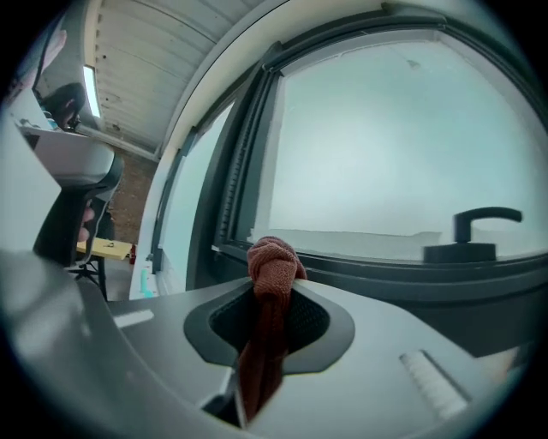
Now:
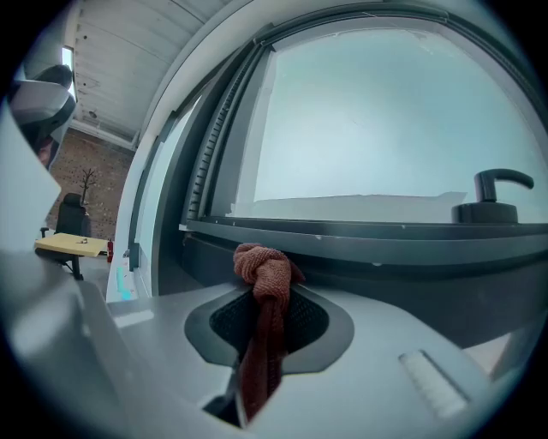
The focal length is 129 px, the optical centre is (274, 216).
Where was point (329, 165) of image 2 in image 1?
[326, 204]
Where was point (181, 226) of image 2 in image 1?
[213, 247]
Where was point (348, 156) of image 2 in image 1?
[341, 198]
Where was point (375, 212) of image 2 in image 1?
[357, 245]
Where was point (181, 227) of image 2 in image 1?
[213, 248]
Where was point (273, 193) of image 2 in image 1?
[283, 224]
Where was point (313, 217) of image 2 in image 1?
[312, 245]
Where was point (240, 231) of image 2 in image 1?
hidden
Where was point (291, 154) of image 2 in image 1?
[298, 192]
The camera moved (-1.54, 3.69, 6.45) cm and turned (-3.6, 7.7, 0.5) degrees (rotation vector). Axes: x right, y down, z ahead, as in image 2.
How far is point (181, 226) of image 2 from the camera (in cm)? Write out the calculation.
Same point in image 1: (213, 247)
Lens distortion: too large to triangulate
Depth by eye ≈ 18.9 cm
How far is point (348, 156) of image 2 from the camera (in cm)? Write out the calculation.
Same point in image 1: (341, 198)
Lens distortion: too large to triangulate
Depth by eye ≈ 15.6 cm
